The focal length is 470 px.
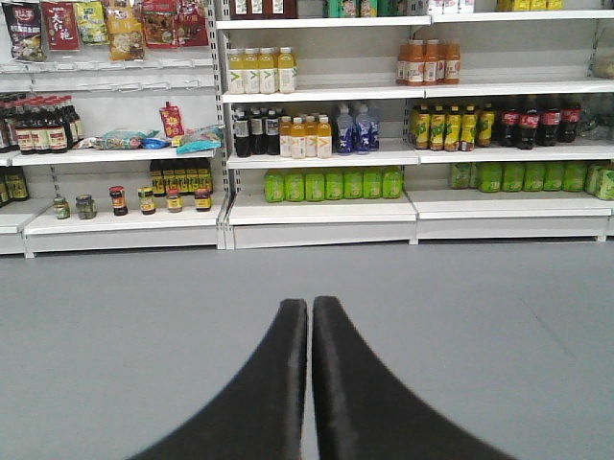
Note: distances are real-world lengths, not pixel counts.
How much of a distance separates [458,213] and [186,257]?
1264 millimetres

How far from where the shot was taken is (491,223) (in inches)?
86.14

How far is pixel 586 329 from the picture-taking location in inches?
63.77

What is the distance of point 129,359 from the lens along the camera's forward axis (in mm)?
1547

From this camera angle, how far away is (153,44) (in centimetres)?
223.4

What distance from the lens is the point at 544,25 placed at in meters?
2.216

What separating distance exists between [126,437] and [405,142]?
1755 millimetres

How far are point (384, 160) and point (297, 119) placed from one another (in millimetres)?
429

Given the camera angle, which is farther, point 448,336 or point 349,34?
point 349,34

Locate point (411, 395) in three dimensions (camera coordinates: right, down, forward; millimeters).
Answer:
(17, 28, 75)

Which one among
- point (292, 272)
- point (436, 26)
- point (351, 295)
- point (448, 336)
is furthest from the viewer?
point (436, 26)

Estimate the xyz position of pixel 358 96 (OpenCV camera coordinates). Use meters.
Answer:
(0.227, -0.510, 2.027)

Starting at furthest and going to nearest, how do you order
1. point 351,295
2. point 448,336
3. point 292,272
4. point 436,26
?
point 436,26 → point 292,272 → point 351,295 → point 448,336

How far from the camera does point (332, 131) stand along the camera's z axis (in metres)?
2.283

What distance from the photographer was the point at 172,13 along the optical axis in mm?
2180

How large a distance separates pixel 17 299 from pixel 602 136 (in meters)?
2.726

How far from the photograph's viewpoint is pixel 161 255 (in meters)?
2.227

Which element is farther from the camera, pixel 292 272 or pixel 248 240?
pixel 248 240

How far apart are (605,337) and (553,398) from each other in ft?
1.296

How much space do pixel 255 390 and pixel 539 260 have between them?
7.360 ft

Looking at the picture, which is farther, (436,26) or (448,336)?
(436,26)

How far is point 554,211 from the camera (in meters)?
2.168

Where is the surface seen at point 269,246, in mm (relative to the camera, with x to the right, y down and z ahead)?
(-171, 150, 2244)
